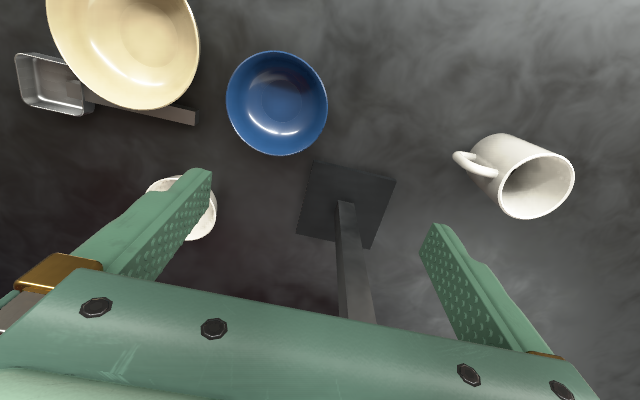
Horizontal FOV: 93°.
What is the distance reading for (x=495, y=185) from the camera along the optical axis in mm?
341

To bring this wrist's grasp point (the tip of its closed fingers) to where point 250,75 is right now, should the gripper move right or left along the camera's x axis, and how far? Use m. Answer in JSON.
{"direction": "left", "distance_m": 0.083}

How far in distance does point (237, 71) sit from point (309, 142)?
0.361 ft

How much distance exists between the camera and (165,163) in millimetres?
428

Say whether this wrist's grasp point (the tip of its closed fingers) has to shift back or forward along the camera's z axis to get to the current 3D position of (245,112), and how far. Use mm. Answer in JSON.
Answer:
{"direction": "forward", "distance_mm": 224}

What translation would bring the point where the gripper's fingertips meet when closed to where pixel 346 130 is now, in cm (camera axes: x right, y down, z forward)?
(3.4, -10.0, 25.1)

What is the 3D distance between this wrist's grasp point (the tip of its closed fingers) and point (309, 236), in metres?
0.319

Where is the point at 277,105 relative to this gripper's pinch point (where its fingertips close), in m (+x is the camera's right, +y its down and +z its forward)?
(-0.055, -0.127, 0.231)

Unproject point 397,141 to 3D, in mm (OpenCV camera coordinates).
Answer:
(105, -79, 409)

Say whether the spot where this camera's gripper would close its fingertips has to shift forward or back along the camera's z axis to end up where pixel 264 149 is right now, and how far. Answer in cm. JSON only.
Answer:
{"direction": "forward", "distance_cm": 21.8}

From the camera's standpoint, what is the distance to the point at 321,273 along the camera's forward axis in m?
0.512

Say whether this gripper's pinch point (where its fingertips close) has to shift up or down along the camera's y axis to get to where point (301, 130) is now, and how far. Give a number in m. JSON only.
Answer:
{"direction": "up", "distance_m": 0.096}

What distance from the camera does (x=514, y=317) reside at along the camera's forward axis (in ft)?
0.328

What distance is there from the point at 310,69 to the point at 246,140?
0.362 feet

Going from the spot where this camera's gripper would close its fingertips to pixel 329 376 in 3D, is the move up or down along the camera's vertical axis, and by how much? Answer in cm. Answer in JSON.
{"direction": "down", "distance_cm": 2.4}

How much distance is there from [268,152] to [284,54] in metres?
0.110

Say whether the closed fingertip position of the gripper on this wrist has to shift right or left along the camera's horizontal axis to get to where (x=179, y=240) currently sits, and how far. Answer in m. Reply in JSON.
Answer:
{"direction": "left", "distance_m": 0.056}

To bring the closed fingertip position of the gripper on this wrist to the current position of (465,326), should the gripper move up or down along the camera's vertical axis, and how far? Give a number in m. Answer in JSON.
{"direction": "down", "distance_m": 0.039}

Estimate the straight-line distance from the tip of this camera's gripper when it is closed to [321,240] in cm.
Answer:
33.4

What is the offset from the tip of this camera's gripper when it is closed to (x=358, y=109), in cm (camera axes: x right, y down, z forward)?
(4.9, -12.4, 23.8)
